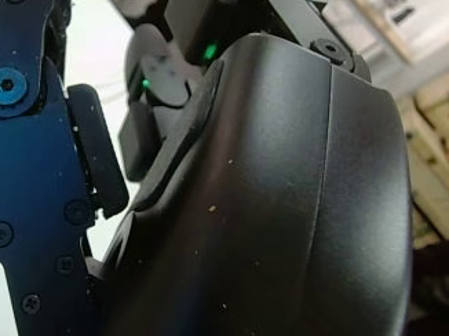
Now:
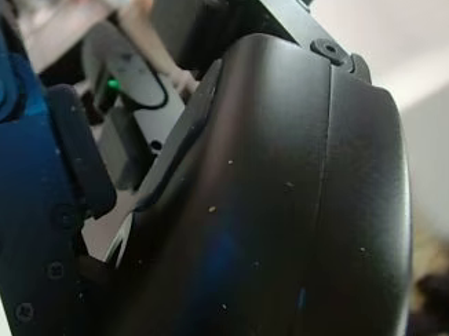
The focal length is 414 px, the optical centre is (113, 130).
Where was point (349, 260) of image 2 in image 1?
on the gripper
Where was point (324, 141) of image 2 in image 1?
on the gripper
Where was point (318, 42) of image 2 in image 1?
on the gripper
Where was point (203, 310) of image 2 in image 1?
on the gripper
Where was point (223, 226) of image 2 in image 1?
on the gripper
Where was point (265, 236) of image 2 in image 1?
on the gripper
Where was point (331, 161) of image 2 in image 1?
on the gripper
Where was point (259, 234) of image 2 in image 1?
on the gripper
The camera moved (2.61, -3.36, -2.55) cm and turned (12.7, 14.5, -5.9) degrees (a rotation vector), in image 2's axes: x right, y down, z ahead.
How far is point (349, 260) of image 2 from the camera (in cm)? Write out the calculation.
Same point in image 1: it moves with the camera, so can't triangulate
Depth by eye: about 5.6 cm
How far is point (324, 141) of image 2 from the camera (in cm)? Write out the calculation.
Same point in image 1: it moves with the camera, so can't triangulate
Depth by eye: about 6.4 cm
